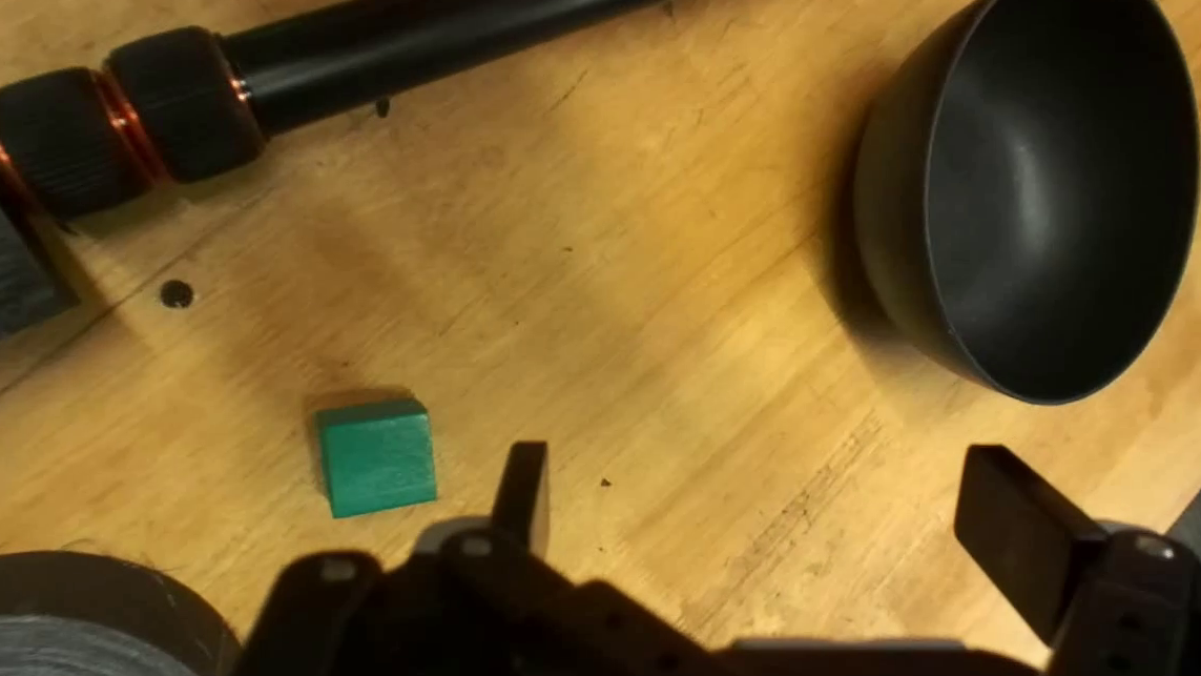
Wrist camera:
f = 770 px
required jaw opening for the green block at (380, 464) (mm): 36
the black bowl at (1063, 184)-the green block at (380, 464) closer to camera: green block
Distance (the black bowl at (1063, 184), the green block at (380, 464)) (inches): 13.1
